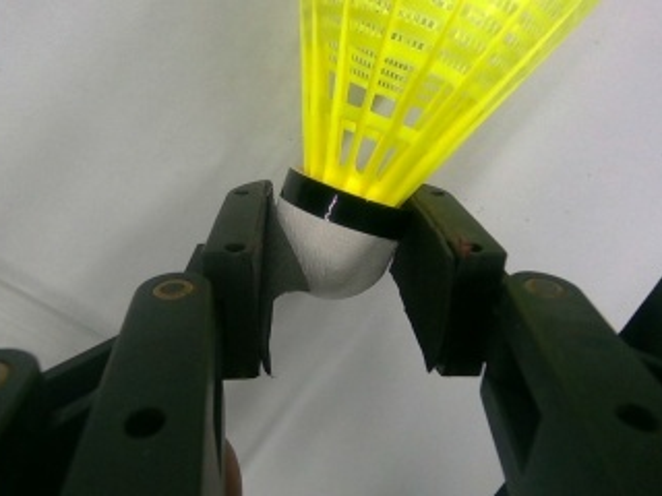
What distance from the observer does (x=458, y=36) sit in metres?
0.080

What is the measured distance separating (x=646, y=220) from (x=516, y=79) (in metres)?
0.103

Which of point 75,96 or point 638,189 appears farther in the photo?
point 638,189

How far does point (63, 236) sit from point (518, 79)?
117 mm

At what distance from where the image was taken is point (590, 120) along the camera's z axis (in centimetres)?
14.4

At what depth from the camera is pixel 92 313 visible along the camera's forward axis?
0.409 feet

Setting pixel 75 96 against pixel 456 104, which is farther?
pixel 75 96

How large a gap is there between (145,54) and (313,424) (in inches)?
4.71

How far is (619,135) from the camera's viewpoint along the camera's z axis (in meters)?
0.146

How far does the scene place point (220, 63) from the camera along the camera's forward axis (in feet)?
0.392

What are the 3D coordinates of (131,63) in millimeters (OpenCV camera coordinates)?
(-52, -49, 115)

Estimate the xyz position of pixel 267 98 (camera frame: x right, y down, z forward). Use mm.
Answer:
(-18, -42, 124)

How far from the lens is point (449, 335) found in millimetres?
82

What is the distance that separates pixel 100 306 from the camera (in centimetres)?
12.5

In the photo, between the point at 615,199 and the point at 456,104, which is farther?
the point at 615,199

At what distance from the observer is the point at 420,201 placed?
3.92 inches

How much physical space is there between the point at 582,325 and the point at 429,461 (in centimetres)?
10.5

